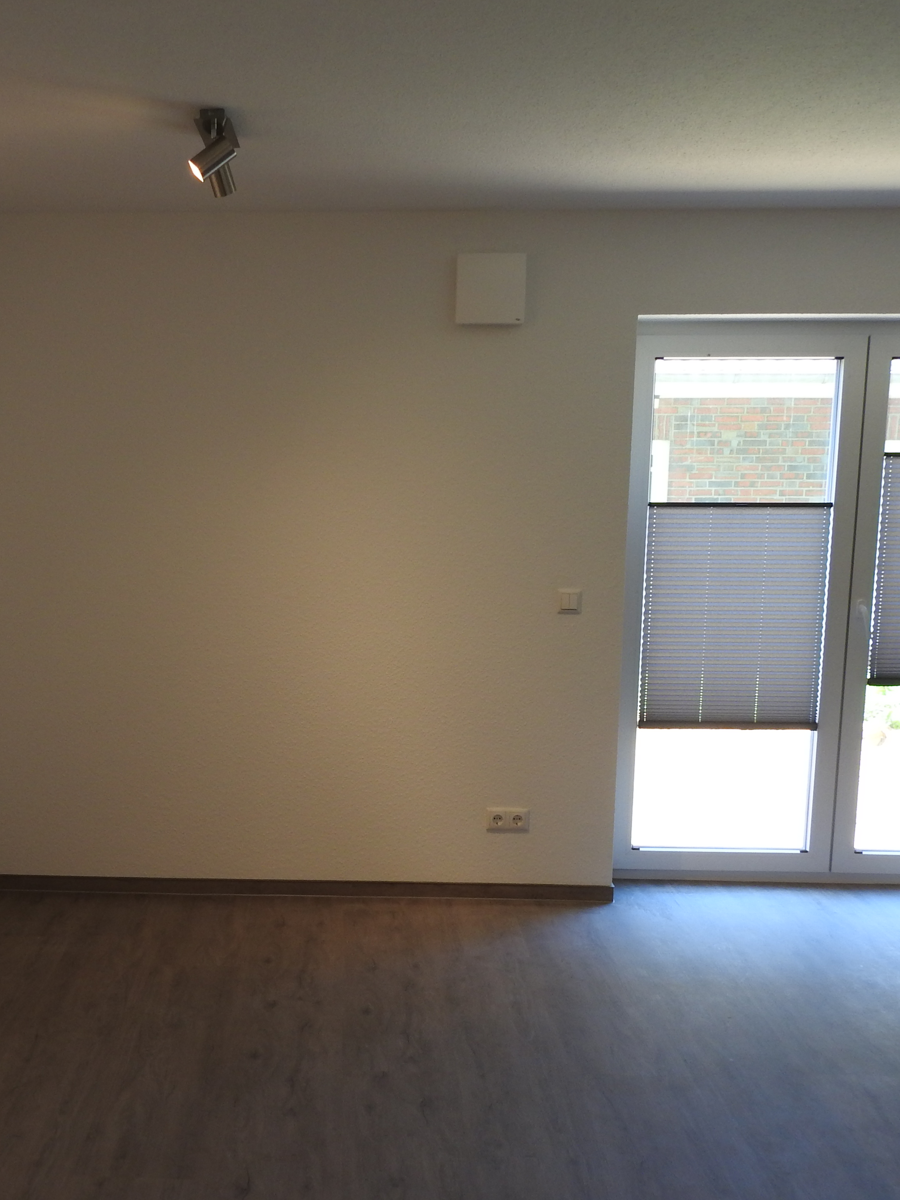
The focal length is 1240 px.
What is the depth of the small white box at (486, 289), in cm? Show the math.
Opposite edges: (455, 288), (526, 288)
Actual size ≈ 23.9 cm
Size in the image = 526 - 455 = 71 px
Distance = focal length × actual size / size in the image = 1240 × 23.9 / 71 = 417.4 cm
